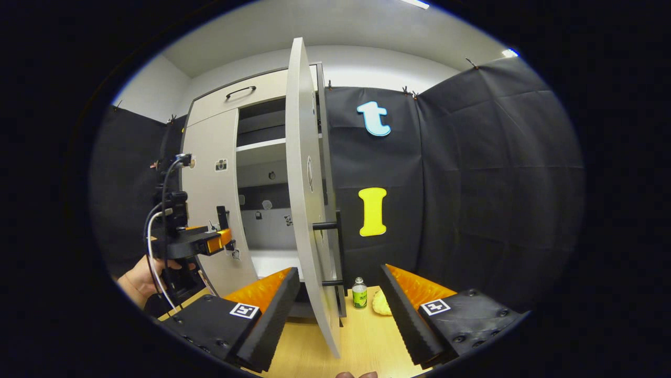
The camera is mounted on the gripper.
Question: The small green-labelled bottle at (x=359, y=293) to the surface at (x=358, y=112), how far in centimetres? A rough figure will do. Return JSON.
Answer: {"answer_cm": 97}

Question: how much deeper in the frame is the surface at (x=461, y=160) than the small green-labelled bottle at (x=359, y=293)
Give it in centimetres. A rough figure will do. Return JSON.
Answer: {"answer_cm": 14}

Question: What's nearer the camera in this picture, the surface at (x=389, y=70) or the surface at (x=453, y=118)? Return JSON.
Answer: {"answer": "surface at (x=453, y=118)"}

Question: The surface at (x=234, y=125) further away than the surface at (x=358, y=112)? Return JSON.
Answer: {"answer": false}

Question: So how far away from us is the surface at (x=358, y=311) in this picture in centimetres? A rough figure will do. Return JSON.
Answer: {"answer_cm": 52}

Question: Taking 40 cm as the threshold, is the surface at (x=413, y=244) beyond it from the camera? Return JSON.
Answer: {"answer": true}

